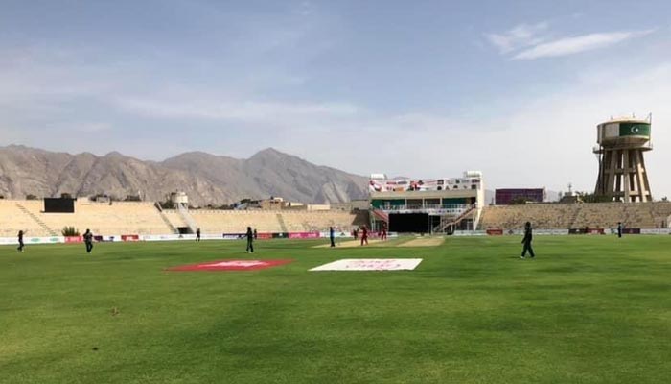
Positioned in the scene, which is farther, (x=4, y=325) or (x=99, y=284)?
(x=99, y=284)

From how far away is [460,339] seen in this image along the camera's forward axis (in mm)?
10023

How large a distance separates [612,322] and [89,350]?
10270mm

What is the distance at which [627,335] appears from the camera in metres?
10.1

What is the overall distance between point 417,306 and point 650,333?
5.17m

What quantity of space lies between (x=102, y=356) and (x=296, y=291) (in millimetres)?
8338

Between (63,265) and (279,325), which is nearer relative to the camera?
(279,325)

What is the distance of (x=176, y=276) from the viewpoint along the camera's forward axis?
23.0 m

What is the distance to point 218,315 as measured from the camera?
13109 mm

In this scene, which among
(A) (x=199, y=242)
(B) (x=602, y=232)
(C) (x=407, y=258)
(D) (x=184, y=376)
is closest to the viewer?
(D) (x=184, y=376)

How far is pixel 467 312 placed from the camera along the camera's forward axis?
41.7 ft

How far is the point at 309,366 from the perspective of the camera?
8414 mm

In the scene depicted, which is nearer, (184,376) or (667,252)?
(184,376)

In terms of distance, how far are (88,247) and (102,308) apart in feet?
105

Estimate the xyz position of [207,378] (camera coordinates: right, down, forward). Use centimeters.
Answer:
(-185, 270, 786)

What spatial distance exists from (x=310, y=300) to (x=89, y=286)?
9.55 m

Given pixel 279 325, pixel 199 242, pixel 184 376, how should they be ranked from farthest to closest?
1. pixel 199 242
2. pixel 279 325
3. pixel 184 376

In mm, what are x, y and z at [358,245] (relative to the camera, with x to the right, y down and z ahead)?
(2166, 4906, 50031)

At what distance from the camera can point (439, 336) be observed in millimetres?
10289

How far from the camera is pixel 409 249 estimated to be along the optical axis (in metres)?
41.2

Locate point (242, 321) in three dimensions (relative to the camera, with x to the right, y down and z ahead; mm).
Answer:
(-2091, 2915, 12266)

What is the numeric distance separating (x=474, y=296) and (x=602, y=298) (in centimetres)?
334

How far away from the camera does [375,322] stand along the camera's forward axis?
11.8m
